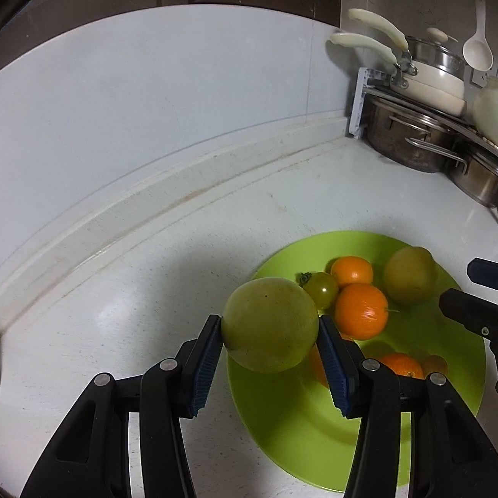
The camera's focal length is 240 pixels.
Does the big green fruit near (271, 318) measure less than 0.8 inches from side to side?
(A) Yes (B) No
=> (B) No
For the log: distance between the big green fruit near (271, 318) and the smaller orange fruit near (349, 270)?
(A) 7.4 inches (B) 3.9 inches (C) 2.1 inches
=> (B) 3.9 inches
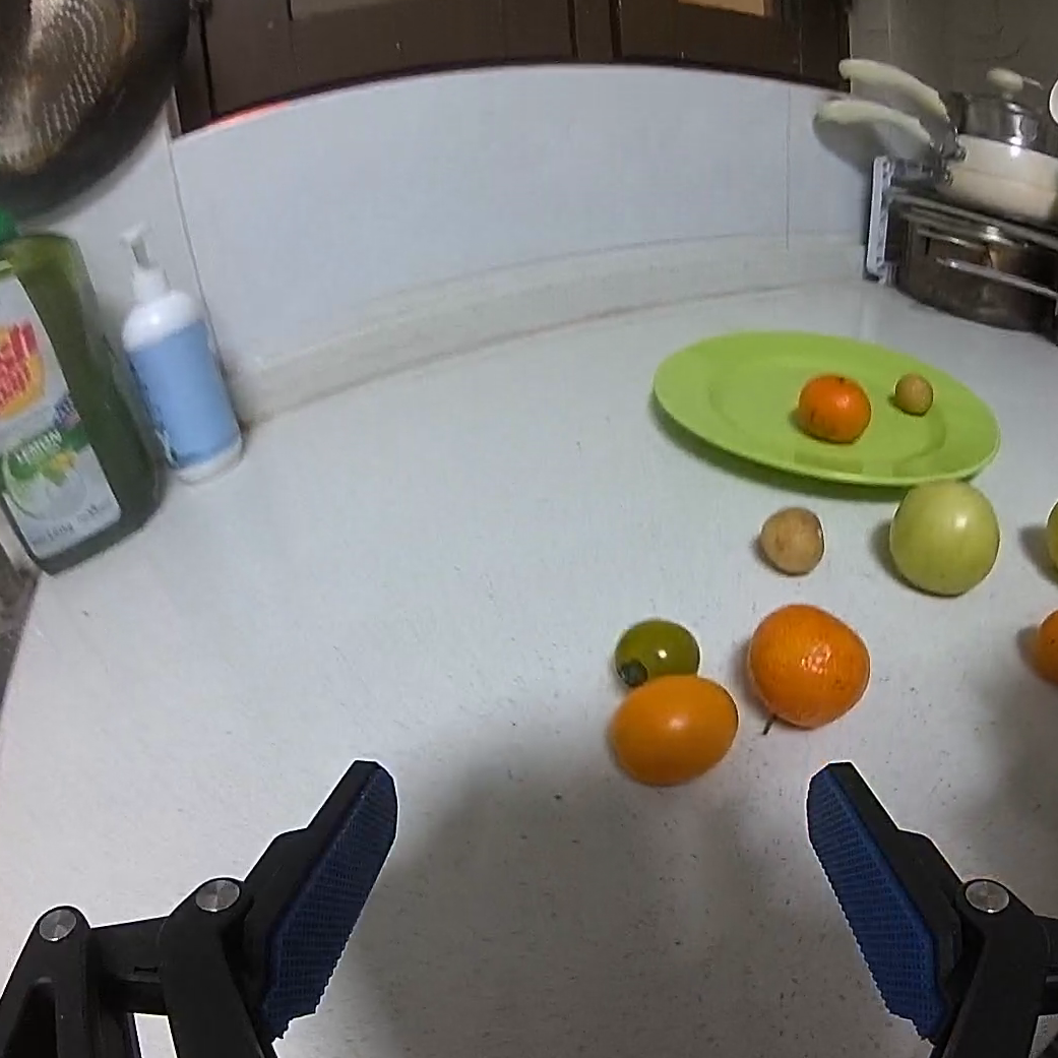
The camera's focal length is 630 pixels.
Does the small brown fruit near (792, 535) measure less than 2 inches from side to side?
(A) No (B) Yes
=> (B) Yes
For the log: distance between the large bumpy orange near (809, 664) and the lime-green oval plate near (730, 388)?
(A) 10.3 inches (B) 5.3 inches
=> (A) 10.3 inches
